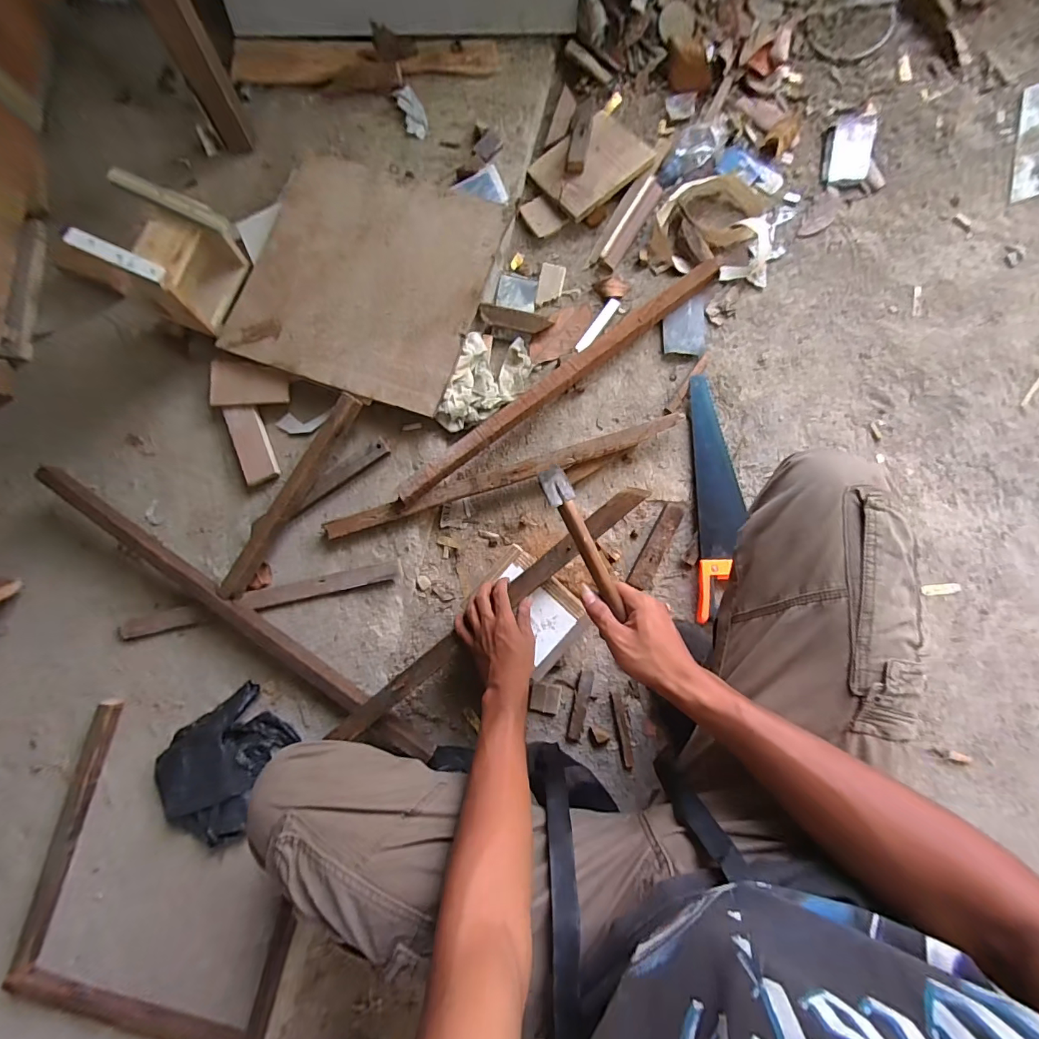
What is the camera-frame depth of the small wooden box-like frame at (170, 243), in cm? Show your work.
Opposite edges: (66, 228), (231, 309)
Physical span across the line of sight ≈ 27.9 cm
Span in the image = √((231 - 66)² + (309 - 228)²) = 184 px
Focal length ≈ 450 px
Distance = focal length × physical span / span in the image = 450 × 27.9 / 184 = 68.2 cm
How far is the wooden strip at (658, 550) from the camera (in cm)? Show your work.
Opposite edges: (676, 502), (637, 588)
Physical span across the line of sight ≈ 15.4 cm
Span in the image = √((676 - 637)² + (588 - 502)²) = 94 px
Distance = focal length × physical span / span in the image = 450 × 15.4 / 94 = 73.7 cm
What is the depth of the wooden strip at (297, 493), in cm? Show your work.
Opposite edges: (353, 396), (223, 599)
Physical span across the line of sight ≈ 37.2 cm
Span in the image = √((353 - 223)² + (599 - 396)²) = 241 px
Distance = focal length × physical span / span in the image = 450 × 37.2 / 241 = 69.5 cm
